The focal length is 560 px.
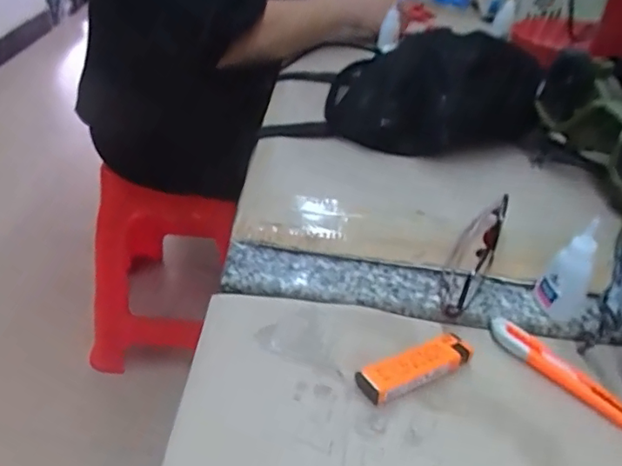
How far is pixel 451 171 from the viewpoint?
0.571 m

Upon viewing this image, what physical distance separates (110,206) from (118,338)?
0.299 meters

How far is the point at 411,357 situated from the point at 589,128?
1.174ft

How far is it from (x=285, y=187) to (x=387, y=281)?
14.4cm

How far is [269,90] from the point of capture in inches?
27.98

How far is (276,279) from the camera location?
0.423m

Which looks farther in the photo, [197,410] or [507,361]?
[507,361]

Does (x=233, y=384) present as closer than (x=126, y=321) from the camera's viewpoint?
Yes

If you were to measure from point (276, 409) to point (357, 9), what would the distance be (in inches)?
23.89

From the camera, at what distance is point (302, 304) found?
40.7 centimetres

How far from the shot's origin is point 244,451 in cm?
31.5

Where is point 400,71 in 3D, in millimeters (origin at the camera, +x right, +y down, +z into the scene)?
(102, -185, 656)

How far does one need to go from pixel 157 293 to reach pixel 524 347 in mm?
1298

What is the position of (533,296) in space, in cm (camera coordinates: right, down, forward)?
(16.9, 4.9, 44.2)

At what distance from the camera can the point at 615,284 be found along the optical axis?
38.5 centimetres

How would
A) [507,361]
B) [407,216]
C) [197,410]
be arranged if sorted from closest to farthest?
1. [197,410]
2. [507,361]
3. [407,216]

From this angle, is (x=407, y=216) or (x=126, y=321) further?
(x=126, y=321)

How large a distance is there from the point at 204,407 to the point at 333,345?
95mm

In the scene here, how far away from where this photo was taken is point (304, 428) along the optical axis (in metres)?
0.330

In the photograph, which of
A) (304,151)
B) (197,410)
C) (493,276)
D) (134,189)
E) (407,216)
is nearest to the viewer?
(197,410)

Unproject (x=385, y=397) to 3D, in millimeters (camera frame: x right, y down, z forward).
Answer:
(46, 101, 351)

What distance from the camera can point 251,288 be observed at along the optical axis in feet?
1.365

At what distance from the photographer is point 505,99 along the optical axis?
566 millimetres
